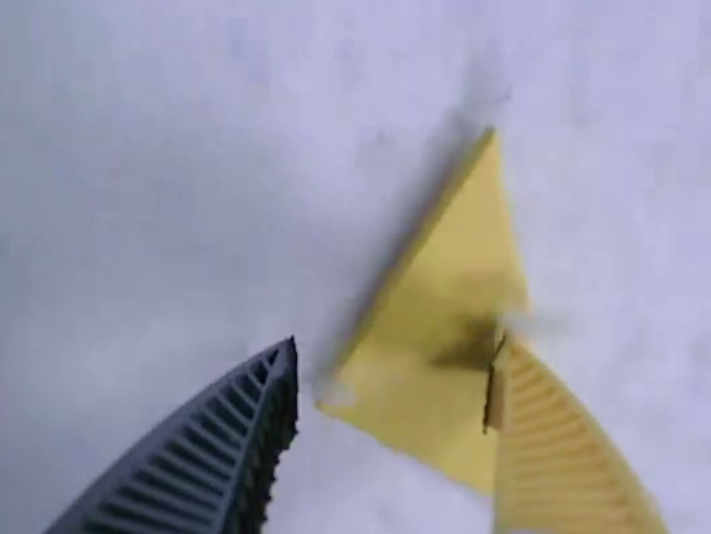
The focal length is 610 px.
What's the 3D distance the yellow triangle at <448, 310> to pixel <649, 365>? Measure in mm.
Best guess: 51 millimeters.

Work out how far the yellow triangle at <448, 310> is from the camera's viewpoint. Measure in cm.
The yellow triangle at <448, 310> sits about 12.6 centimeters away.

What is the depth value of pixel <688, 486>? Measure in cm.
14.9 centimeters from the camera.

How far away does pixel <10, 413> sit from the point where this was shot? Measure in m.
0.148 meters or so.

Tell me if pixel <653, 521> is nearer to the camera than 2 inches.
No.

